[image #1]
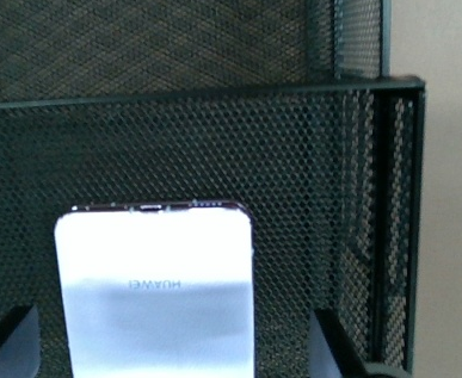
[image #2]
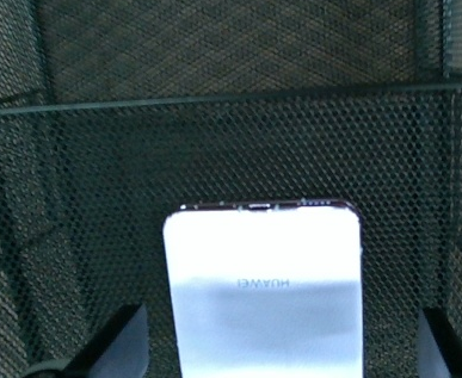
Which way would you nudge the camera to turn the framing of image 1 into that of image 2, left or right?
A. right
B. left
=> B.
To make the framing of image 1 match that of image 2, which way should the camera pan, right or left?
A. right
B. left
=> B.
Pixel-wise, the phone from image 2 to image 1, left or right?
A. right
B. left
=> B.
